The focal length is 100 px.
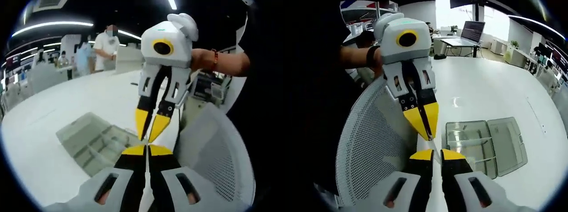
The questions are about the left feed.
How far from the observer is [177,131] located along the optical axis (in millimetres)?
348

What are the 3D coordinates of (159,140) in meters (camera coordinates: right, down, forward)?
(0.060, 0.117, 0.303)

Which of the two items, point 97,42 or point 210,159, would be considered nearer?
point 210,159

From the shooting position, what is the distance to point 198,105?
2200mm

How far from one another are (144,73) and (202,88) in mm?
2931

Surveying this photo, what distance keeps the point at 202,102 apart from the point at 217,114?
2762mm

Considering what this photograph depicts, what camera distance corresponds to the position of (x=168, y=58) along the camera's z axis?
0.393 ft

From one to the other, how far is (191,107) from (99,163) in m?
2.318

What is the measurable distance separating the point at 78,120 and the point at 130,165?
300mm

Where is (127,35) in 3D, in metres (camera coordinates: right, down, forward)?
(-0.707, -3.387, 3.689)

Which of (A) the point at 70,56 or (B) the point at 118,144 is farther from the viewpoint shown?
(A) the point at 70,56

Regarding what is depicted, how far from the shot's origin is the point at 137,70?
1521 mm

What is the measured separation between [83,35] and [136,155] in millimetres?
5236

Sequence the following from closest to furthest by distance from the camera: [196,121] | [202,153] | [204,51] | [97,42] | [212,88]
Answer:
[204,51]
[202,153]
[196,121]
[97,42]
[212,88]

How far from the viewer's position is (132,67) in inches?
54.68

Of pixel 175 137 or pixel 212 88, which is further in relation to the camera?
pixel 212 88

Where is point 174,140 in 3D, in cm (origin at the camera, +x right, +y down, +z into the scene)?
(11.5, 12.1, 30.7)

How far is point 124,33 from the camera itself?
11.648 feet

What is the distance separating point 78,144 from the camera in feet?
0.686

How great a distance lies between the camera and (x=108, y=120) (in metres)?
0.366

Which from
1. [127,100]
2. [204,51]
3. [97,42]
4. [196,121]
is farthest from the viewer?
[97,42]

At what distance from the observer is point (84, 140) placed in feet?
0.737

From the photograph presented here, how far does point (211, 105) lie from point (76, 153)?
382mm
